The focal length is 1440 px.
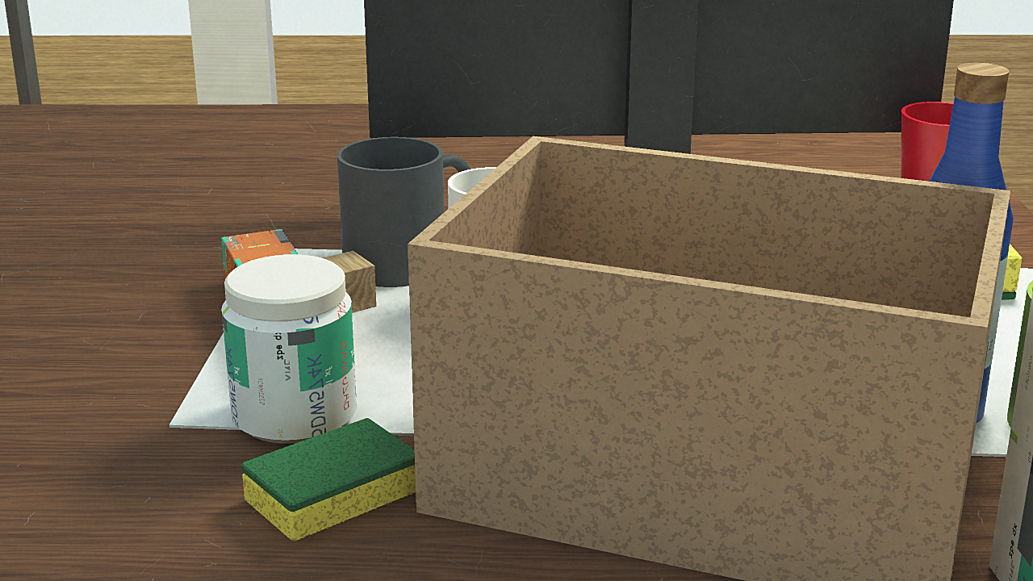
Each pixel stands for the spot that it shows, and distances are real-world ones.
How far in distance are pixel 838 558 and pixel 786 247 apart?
0.735 feet

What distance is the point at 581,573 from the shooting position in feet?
2.61

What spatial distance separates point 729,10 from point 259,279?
523mm

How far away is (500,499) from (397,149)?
1.438 ft

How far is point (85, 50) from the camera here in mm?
5285

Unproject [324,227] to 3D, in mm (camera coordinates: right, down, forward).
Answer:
(-169, -56, 1268)

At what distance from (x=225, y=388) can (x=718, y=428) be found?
38.4 centimetres

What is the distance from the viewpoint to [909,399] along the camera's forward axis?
0.71m

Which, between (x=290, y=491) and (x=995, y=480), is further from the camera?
(x=995, y=480)

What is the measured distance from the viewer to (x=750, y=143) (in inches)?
58.36

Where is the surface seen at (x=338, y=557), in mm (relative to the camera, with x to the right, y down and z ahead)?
(-100, 149, 809)

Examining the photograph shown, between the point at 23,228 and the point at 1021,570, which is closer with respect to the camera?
the point at 1021,570

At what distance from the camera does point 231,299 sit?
0.89 metres

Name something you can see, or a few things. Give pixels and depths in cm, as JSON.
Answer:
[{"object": "jar", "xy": [289, 348], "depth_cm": 88.7}, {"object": "mug", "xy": [390, 199], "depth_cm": 111.5}]

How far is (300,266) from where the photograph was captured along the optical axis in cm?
92.5

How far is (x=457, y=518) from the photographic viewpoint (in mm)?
838

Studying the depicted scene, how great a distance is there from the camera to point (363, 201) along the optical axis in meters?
1.12

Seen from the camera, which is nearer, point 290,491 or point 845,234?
point 290,491
